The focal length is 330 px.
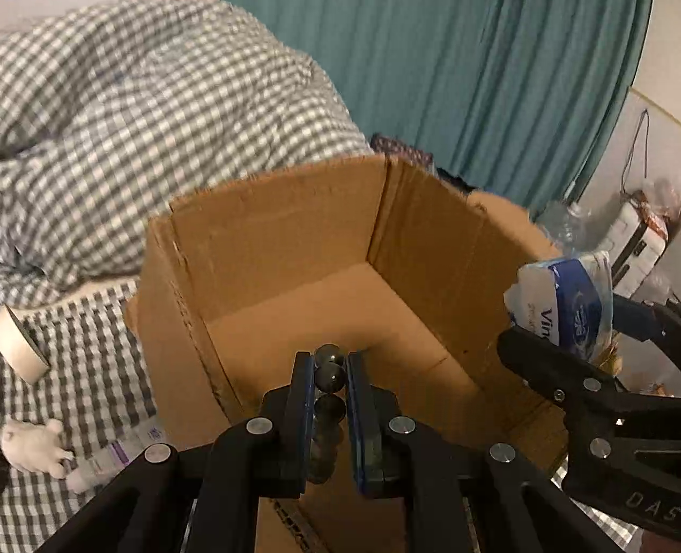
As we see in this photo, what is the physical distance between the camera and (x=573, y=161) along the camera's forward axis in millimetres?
1428

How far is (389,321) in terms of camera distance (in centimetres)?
35.1

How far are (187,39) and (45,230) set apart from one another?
0.280 metres

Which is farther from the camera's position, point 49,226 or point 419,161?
point 419,161

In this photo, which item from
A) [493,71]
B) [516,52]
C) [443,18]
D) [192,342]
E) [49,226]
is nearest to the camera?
[192,342]

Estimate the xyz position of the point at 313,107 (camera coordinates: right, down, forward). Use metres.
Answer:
(-0.033, -0.218, 0.387)

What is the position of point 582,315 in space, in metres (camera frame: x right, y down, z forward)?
(0.101, 0.016, 0.110)

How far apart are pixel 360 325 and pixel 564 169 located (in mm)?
1830

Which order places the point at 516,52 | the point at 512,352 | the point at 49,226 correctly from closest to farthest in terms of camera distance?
the point at 512,352
the point at 49,226
the point at 516,52

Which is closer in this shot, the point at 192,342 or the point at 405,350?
the point at 192,342

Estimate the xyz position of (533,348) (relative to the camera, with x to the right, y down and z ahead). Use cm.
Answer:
(7.2, 2.6, 10.6)

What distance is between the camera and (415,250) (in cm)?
33.5

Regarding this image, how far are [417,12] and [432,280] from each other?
1.628 meters

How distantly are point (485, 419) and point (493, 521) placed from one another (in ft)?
0.882

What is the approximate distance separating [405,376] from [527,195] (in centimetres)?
191.8

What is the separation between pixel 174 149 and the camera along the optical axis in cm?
28.3

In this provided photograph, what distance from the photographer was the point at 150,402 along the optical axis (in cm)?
24.7

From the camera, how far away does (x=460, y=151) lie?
80.14 inches

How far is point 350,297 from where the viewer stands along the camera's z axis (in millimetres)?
368

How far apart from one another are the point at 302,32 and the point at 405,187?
118.9 centimetres

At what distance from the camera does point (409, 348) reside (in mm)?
331

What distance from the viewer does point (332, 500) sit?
21.7 cm

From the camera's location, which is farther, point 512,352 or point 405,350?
point 405,350
